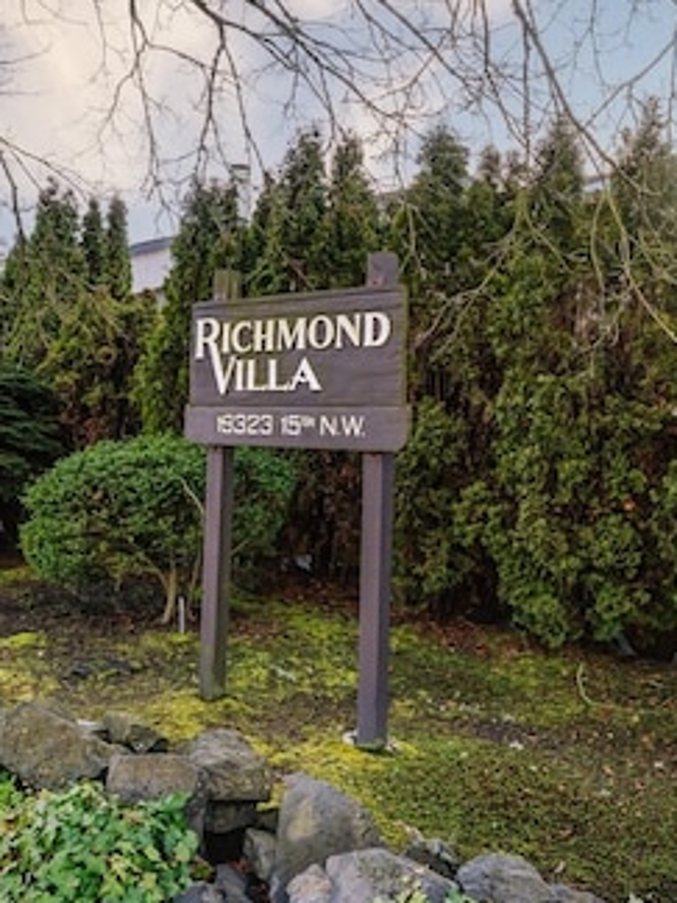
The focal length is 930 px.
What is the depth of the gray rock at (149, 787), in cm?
224.8
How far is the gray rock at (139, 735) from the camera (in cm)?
266.0
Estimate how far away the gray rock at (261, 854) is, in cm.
224.0
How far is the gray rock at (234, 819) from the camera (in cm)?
233.0
